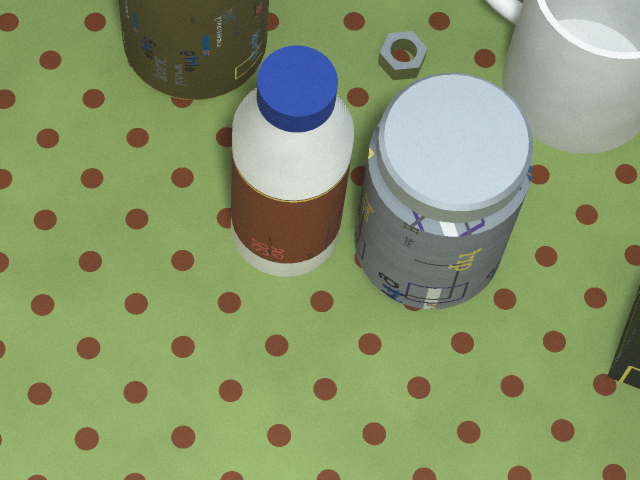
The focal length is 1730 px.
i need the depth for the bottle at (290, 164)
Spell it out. sixty-six centimetres
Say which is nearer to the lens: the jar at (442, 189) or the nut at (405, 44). the jar
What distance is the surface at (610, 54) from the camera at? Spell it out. seventy centimetres
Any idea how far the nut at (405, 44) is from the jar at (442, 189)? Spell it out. sixteen centimetres
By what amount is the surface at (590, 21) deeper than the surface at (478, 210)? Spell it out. fifteen centimetres
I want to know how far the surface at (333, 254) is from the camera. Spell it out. seventy-six centimetres
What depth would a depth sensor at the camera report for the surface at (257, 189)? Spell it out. sixty-eight centimetres
